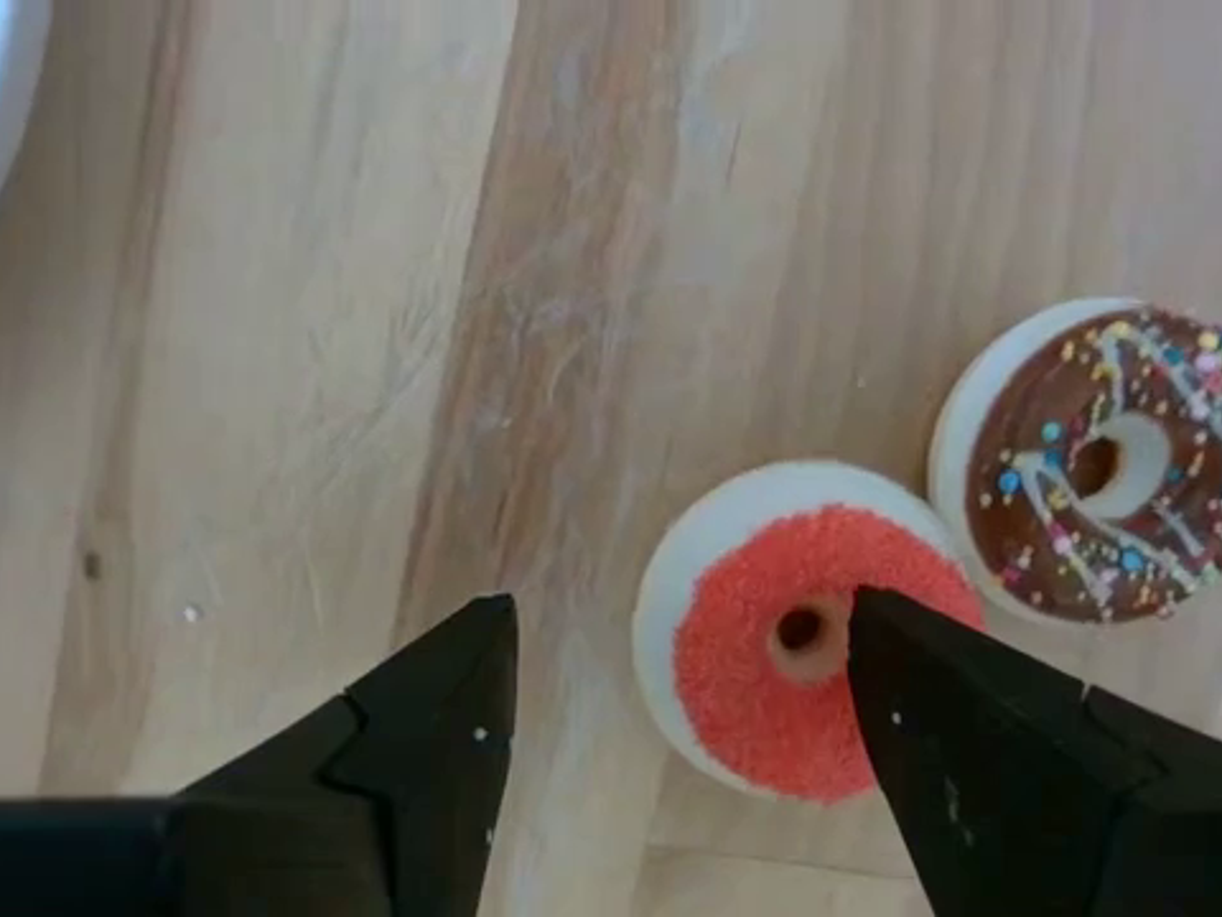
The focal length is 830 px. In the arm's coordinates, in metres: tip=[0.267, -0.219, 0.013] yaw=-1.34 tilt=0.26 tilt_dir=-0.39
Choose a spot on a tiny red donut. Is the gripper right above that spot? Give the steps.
Tiny red donut: pixel (803, 666)
Spot straight below the gripper: (664, 594)
Error right in the picture ≈ 0.019 m
Error up in the picture ≈ -0.010 m
Picture right, in the arm's axes = (cos(yaw), sin(yaw)) = (cos(-1.34), sin(-1.34)) = (0.229, -0.973)
Picture up, in the arm's axes = (-sin(yaw), cos(yaw)) = (0.973, 0.229)
Move = error right × picture right + error up × picture up = 0.019 × (0.229, -0.973) + (-0.010) × (0.973, 0.229) = (-0.005, -0.021) m
Target = tip + move = (0.267, -0.219) + (-0.005, -0.021) = (0.262, -0.240) m
Length of the move = √((-0.005)² + (-0.021)²) = 0.022 m
Lined up (within 0.02 m)? 0.022 ≥ 0.02, so no
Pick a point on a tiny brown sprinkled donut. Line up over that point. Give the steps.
Tiny brown sprinkled donut: pixel (1106, 464)
Spot straight below the gripper: (664, 594)
Error right in the picture ≈ 0.070 m
Error up in the picture ≈ 0.017 m
Picture right, in the arm's axes = (cos(yaw), sin(yaw)) = (cos(-1.34), sin(-1.34)) = (0.229, -0.973)
Picture up, in the arm's axes = (-sin(yaw), cos(yaw)) = (0.973, 0.229)
Move = error right × picture right + error up × picture up = 0.070 × (0.229, -0.973) + 0.017 × (0.973, 0.229) = (0.033, -0.064) m
Target = tip + move = (0.267, -0.219) + (0.033, -0.064) = (0.300, -0.283) m
Length of the move = √(0.033² + (-0.064)²) = 0.072 m
Lined up already (within 0.02 m)? 0.072 ≥ 0.02, so no
